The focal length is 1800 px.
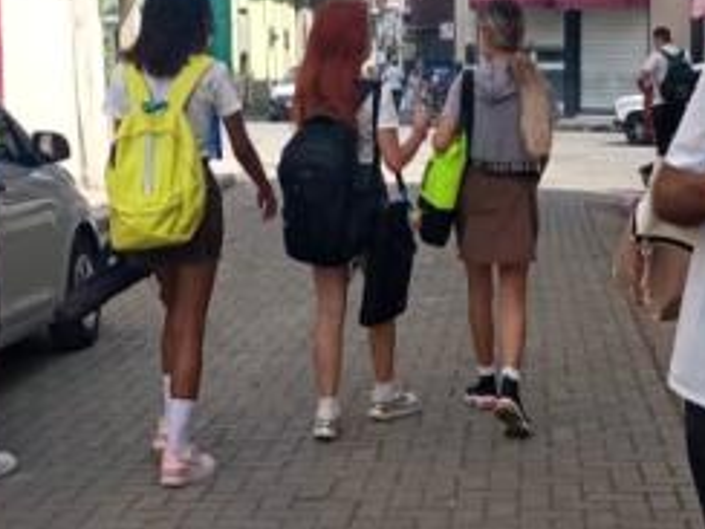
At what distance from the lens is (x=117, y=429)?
7741 mm

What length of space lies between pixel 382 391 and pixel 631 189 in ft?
48.1

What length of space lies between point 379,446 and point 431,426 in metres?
0.43

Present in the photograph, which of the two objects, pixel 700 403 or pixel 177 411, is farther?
pixel 177 411

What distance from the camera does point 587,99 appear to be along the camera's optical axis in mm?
41642

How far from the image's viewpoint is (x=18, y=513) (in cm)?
636

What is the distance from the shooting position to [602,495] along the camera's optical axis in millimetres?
6460

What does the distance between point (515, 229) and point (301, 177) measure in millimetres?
941

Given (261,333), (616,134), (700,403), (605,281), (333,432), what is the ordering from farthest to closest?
(616,134) → (605,281) → (261,333) → (333,432) → (700,403)

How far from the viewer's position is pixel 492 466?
6.93 m

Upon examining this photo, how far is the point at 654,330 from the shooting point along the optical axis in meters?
10.1

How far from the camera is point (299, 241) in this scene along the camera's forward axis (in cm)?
721

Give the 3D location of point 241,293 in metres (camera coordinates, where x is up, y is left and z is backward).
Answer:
(-0.19, 0.74, -12.10)

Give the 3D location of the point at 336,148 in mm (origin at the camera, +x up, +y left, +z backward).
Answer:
(457, 61, -7195)

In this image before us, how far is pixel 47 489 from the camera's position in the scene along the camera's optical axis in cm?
669

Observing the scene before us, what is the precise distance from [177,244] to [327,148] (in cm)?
84

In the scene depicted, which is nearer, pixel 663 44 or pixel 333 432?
pixel 333 432

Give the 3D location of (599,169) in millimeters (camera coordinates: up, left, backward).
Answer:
(1371, -3545, -25756)

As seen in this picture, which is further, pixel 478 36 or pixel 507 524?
pixel 478 36

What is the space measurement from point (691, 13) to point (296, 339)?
1148 inches

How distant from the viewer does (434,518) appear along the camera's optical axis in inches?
242

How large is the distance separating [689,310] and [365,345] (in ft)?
19.8

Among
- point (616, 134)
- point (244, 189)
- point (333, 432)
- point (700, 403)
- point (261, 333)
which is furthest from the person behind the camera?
point (616, 134)
